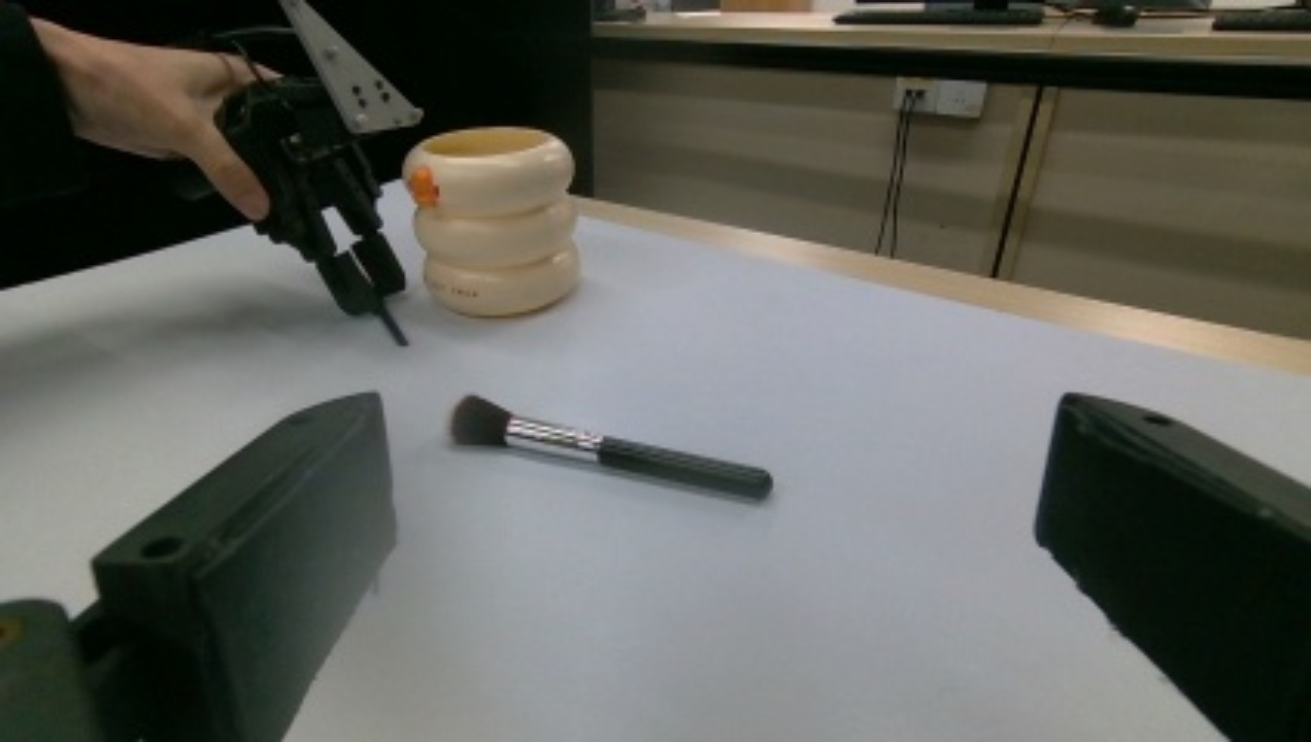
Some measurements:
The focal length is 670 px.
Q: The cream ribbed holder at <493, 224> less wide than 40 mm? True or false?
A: False.
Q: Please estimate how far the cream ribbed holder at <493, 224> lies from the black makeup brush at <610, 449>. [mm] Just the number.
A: 170
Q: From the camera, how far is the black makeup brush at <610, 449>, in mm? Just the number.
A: 288
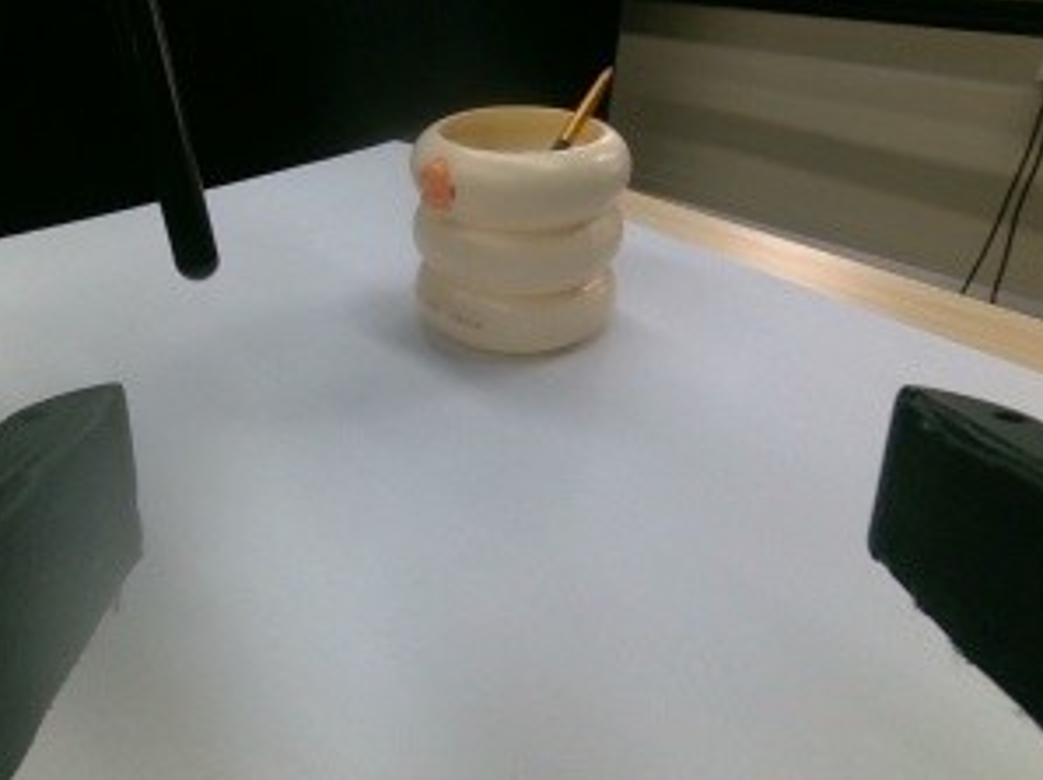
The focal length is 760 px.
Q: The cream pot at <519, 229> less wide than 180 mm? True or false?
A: True.
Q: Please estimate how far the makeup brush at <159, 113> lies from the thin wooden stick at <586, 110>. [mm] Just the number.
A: 232
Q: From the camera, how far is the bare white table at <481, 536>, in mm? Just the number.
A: 268
